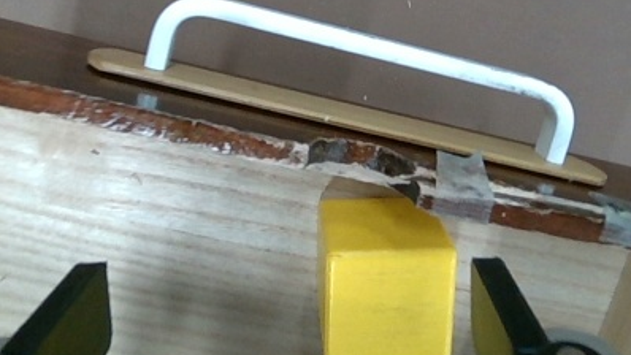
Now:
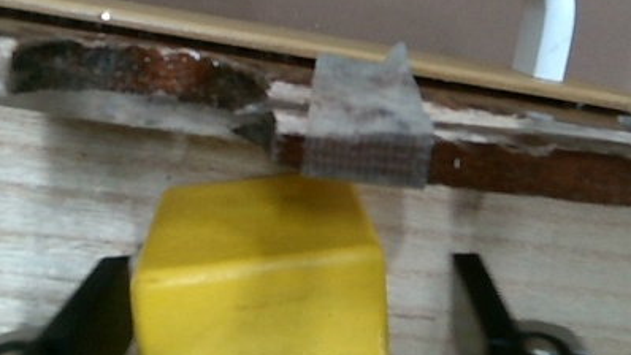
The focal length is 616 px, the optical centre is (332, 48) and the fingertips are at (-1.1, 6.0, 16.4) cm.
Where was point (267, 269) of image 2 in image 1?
[396, 255]
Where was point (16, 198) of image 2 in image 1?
[232, 198]
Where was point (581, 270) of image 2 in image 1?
[566, 270]
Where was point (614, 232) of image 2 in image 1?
[589, 248]
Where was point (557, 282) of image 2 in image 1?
[550, 276]
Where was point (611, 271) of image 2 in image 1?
[585, 273]
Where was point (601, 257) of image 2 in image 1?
[580, 263]
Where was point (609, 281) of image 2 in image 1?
[584, 278]
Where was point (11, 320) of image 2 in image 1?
[221, 269]
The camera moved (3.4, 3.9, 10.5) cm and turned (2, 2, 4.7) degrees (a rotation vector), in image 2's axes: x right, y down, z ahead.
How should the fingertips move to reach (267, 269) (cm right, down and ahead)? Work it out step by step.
Same point in image 1: (396, 255)
Lens distortion: small
Corrected for the turn = (396, 255) rotated by (-2, -2, -4.7) degrees = (393, 273)
Shift in x = 393 - 267 = 126 px
Pixels from centre = 393 - 332 = 61 px
Depth = (focal length * move right - pixels from centre * move ahead) / shift = (616 * 3.4 - 61 * 10.5) / 126 = (2094.4 - 640.5) / 126 = 1453.9 / 126 = 11.5 cm
Right of the camera = (x - centre x) * depth / focal length = (267 - 332) * 11.5 / 616 = -1.2 cm
Down from the camera = (y - centre y) * depth / focal length = (269 - 48) * 11.5 / 616 = 4.1 cm
Offset = (right, down, depth) - fingertips = (-1.2, 4.1, 11.5) - (-1.1, 6.0, 16.4) = (-0.1, -1.9, -4.9) cm
Would closing now pinch that exact spot? no
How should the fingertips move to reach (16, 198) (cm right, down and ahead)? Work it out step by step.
Same point in image 1: (232, 198)
Lens distortion: small
Corrected for the turn = (232, 198) rotated by (-2, -2, -4.7) degrees = (223, 231)
Shift in x = 223 - 16 = 207 px
Pixels from centre = 223 - 332 = -109 px
Depth = (focal length * move right - pixels from centre * move ahead) / shift = (616 * 3.4 - (-109) * 10.5) / 207 = (2094.4 - (-1144.5)) / 207 = 3238.9 / 207 = 15.6 cm
Right of the camera = (x - centre x) * depth / focal length = (16 - 332) * 15.6 / 616 = -8.0 cm
Down from the camera = (y - centre y) * depth / focal length = (198 - 48) * 15.6 / 616 = 3.8 cm
Offset = (right, down, depth) - fingertips = (-8.0, 3.8, 15.6) - (-1.1, 6.0, 16.4) = (-6.9, -2.2, -0.8) cm
Would closing now pinch that exact spot? no
